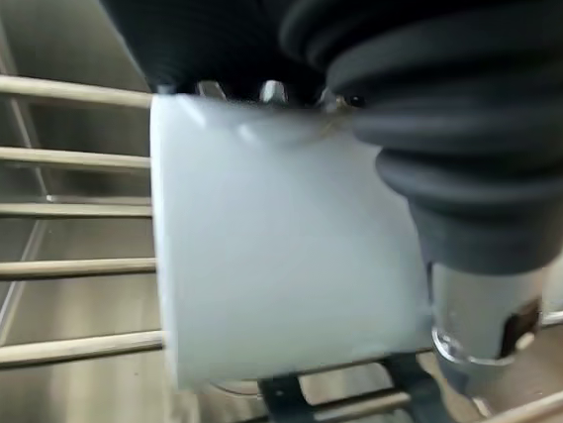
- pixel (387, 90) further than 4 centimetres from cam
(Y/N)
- Y
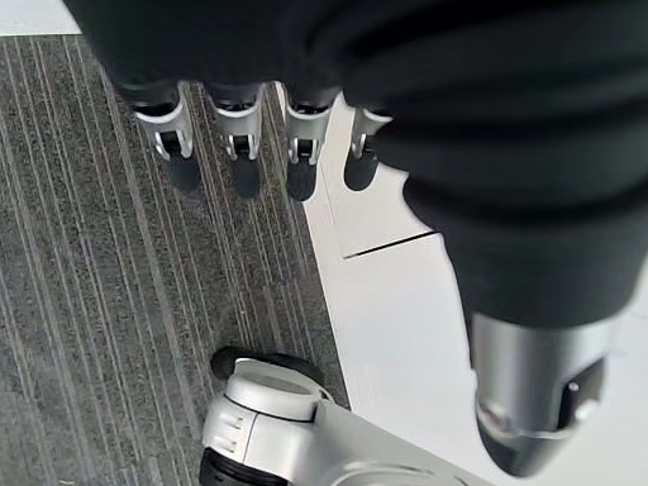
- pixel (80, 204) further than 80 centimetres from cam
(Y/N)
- N
